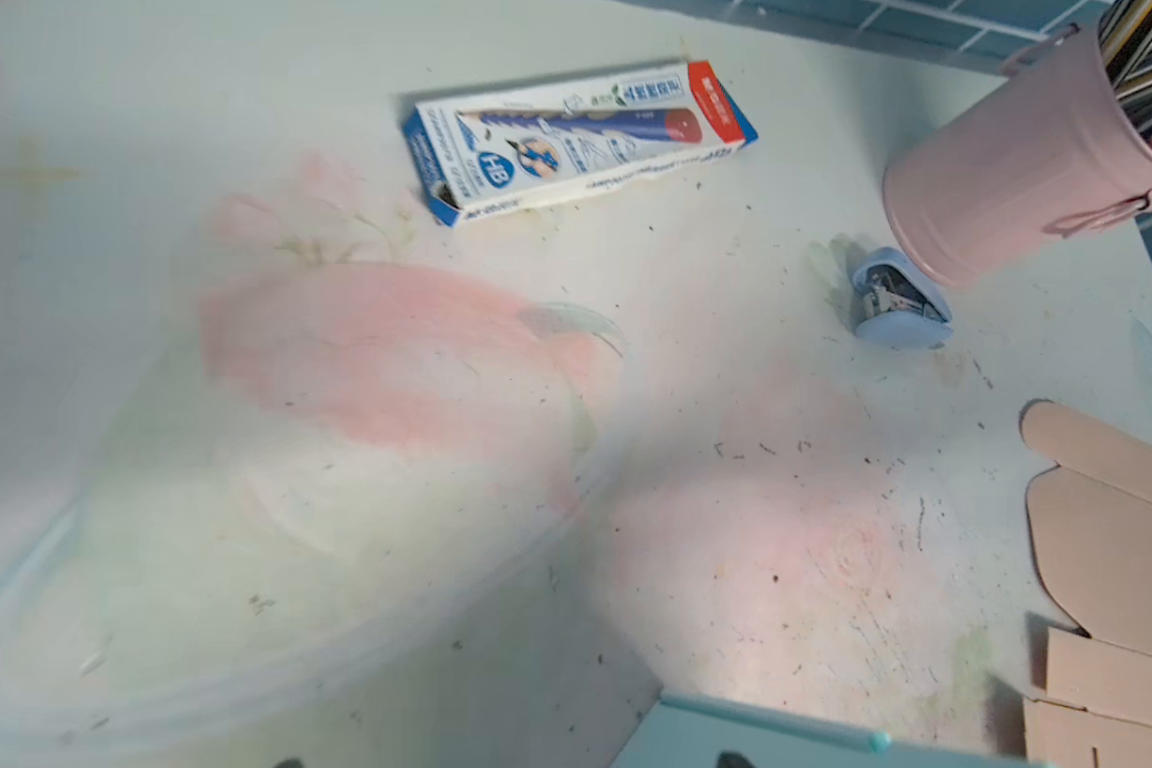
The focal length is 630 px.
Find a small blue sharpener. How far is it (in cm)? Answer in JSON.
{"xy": [908, 315], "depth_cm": 34.9}
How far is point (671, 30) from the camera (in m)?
0.374
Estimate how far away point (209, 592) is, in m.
0.214
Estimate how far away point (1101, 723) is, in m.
0.368
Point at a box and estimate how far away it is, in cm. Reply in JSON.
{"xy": [545, 144], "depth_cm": 29.7}
